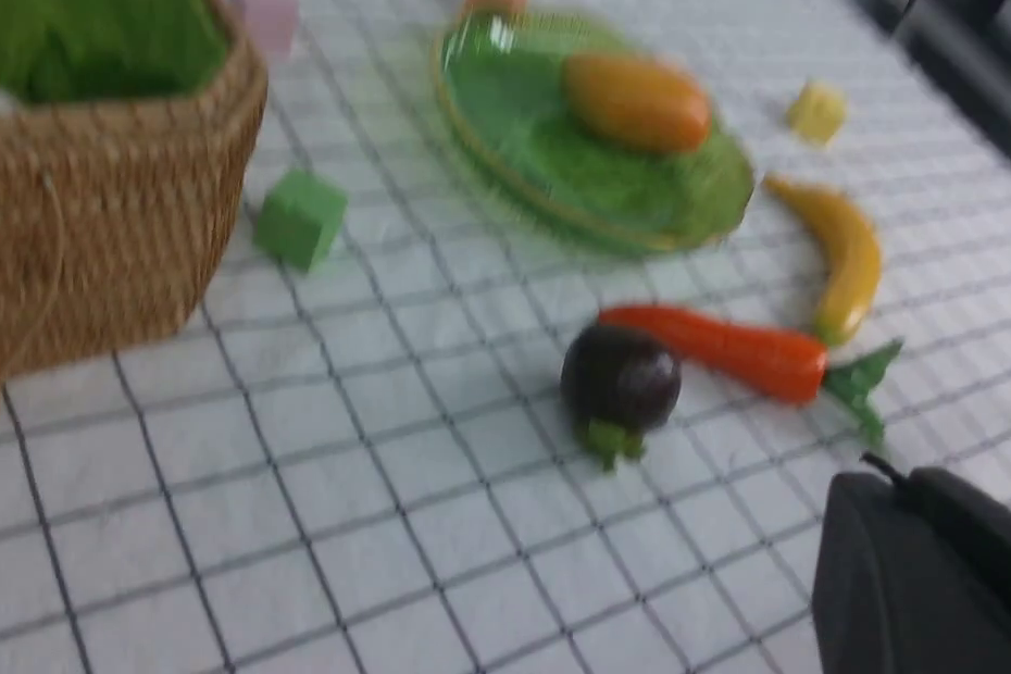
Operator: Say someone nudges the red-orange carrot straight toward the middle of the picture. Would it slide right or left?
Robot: Left
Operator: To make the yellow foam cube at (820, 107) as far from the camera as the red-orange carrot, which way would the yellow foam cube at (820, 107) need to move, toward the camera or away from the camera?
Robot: Toward the camera
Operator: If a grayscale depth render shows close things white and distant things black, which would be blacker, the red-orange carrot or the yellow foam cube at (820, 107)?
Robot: The yellow foam cube
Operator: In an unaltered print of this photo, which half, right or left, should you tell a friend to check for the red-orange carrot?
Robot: Right
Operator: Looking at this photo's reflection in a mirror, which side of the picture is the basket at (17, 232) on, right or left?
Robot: Right
